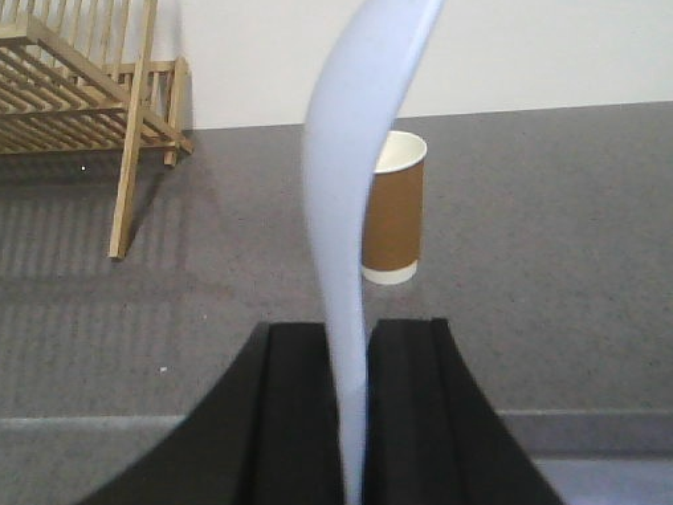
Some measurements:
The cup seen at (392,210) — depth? 588 mm
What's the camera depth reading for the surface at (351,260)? 101 mm
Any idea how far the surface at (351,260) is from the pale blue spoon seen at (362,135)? 19 mm
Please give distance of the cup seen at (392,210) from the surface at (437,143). 363 mm
